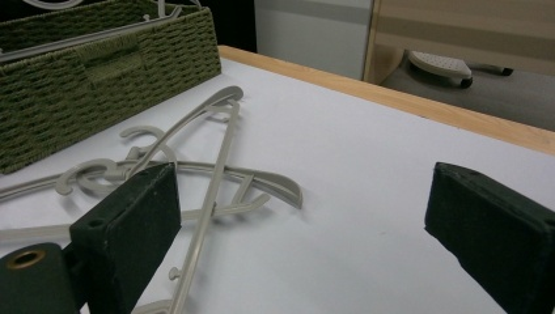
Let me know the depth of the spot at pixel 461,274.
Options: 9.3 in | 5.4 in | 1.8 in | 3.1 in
9.3 in
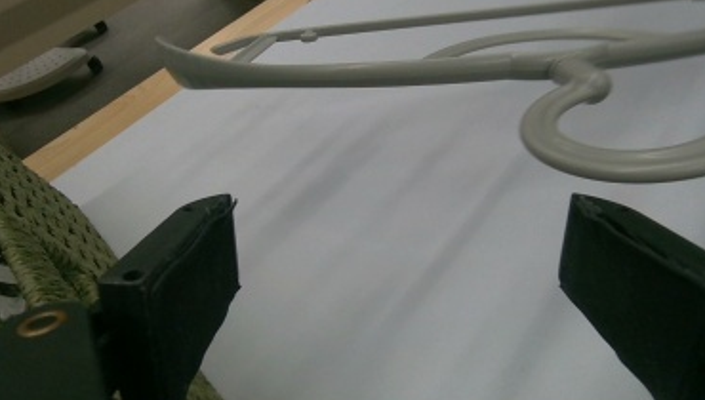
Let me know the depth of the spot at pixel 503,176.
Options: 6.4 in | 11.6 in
11.6 in
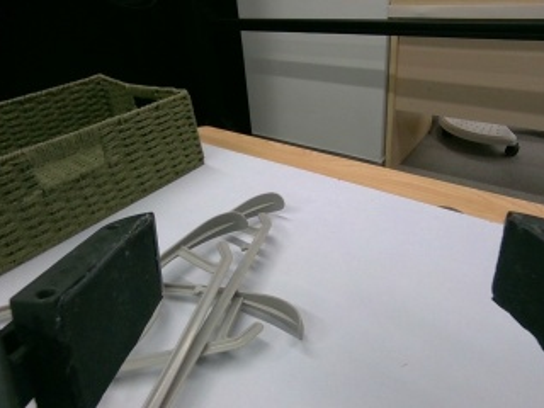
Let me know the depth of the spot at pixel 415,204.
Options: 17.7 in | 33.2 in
17.7 in
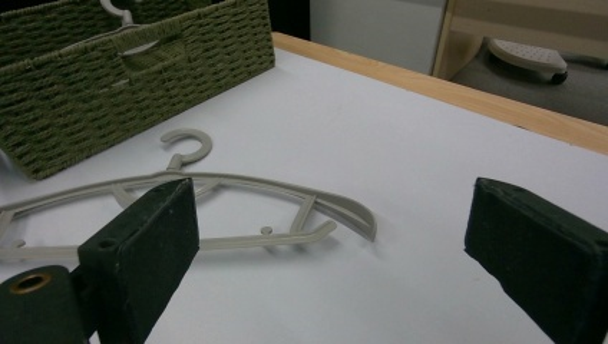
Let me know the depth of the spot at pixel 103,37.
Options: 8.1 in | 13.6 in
13.6 in
